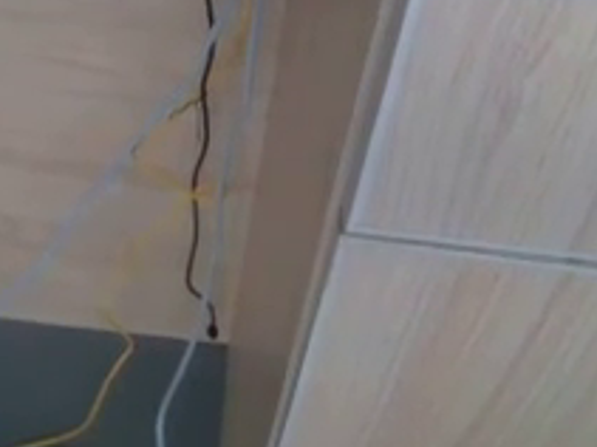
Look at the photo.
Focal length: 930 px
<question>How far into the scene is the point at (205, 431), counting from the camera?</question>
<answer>115.7cm</answer>
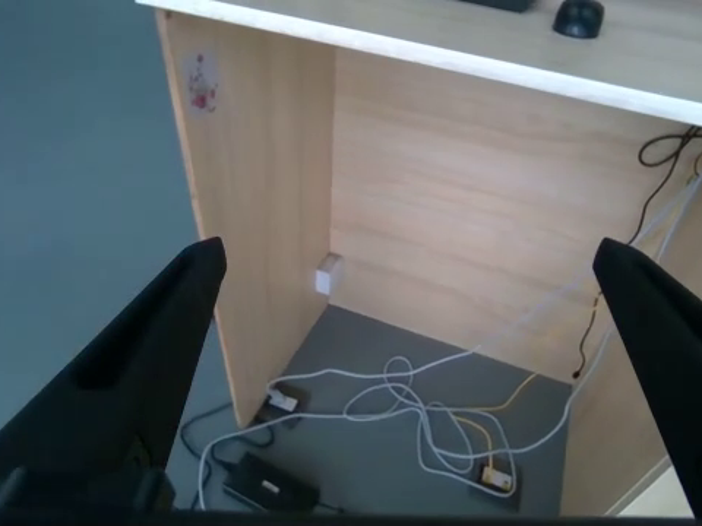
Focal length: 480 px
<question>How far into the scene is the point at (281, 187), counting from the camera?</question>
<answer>92.3cm</answer>
